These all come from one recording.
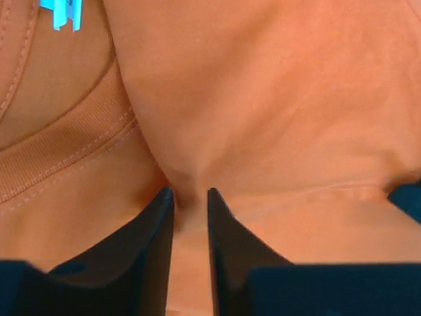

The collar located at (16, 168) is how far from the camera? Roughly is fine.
The collar located at (16, 168) sits about 6 inches away.
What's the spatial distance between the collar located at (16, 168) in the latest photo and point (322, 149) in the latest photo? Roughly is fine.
About 5 inches, straight-line.
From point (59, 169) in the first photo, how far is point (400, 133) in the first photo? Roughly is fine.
That's roughly 7 inches.
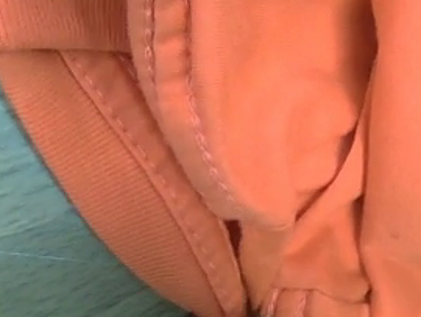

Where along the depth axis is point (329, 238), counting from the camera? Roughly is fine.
Depth: 6 inches.
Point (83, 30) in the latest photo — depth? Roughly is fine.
About 5 inches.
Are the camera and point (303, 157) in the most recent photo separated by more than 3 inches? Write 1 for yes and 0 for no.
1
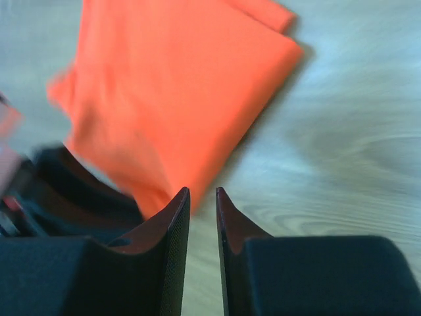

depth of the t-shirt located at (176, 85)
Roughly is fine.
It's roughly 9 inches from the lens.
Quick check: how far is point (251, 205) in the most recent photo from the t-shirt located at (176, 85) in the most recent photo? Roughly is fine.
Best guess: 5 inches.
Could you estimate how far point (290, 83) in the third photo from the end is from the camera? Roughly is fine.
Looks like 7 inches.
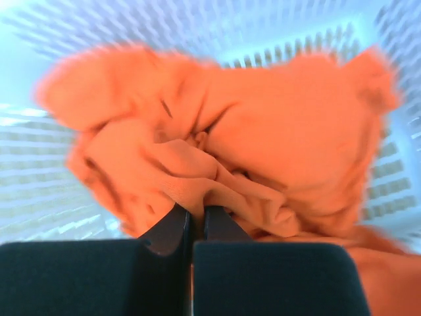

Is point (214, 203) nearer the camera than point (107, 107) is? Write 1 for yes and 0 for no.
1
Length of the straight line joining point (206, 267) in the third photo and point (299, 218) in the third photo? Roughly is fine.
5 inches or so.
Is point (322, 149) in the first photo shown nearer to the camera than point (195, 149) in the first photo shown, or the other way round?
Point (195, 149) in the first photo shown is nearer the lens.
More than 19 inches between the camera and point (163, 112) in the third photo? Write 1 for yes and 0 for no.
0
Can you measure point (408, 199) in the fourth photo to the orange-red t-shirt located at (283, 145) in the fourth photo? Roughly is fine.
The distance is about 5 inches.
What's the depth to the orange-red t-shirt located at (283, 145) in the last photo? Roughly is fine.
Maybe 6 inches.
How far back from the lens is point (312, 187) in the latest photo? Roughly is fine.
Roughly 6 inches.
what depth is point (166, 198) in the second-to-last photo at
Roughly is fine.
I'd say 11 inches.
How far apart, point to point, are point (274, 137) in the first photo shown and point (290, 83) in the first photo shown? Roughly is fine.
I'd say 1 inch.
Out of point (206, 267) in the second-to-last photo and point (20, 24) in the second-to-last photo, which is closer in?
Point (206, 267) in the second-to-last photo sits closer.
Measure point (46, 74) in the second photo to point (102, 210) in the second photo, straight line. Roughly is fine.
That's roughly 1 inch.
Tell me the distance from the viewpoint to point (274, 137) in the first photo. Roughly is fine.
It's about 7 inches away.
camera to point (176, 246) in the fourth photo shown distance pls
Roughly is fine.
The camera is 3 inches from point (176, 246) in the fourth photo shown.
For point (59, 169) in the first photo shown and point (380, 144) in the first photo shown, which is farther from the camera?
Point (380, 144) in the first photo shown is further.
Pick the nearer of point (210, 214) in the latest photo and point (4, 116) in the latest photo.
Point (210, 214) in the latest photo.
